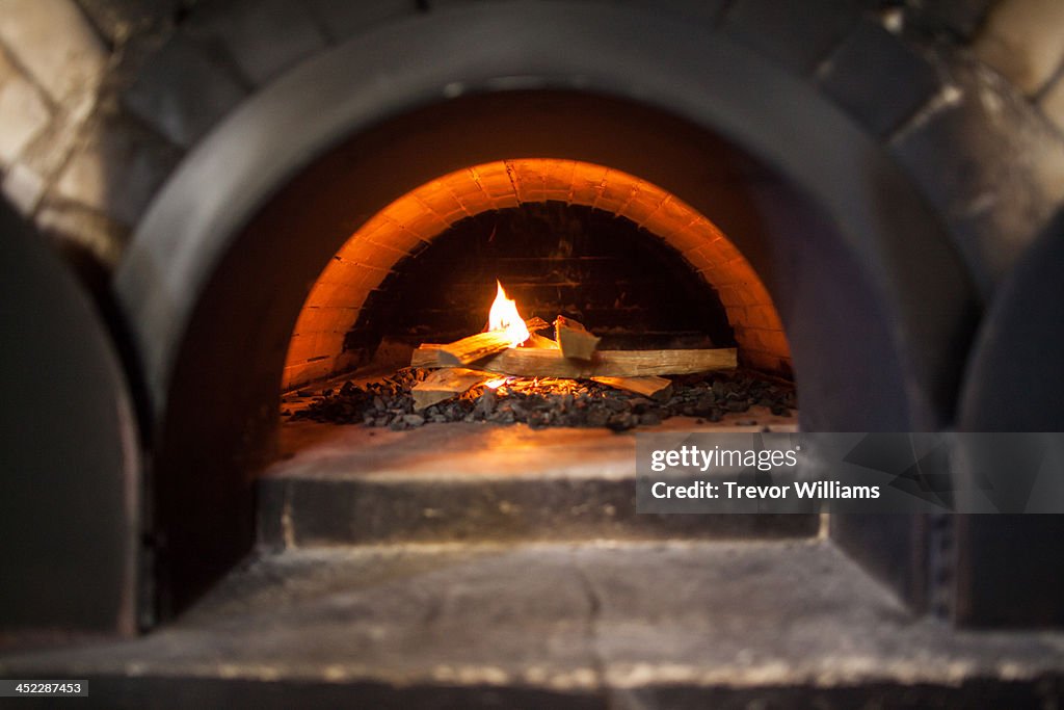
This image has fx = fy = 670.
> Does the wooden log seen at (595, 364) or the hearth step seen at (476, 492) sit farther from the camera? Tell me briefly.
The wooden log is further away.
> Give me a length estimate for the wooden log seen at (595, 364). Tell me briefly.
I'd guess 43.4 cm.
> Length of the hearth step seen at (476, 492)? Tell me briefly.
close to 49.0 cm
